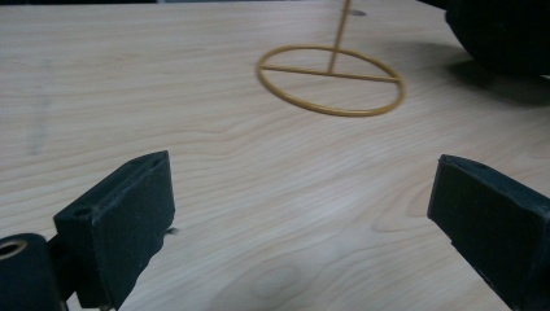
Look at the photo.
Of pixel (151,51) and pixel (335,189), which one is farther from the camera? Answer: pixel (151,51)
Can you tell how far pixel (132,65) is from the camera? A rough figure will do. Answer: around 29 cm
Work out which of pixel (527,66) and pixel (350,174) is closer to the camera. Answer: pixel (350,174)
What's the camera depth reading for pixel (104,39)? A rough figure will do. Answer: around 33 cm
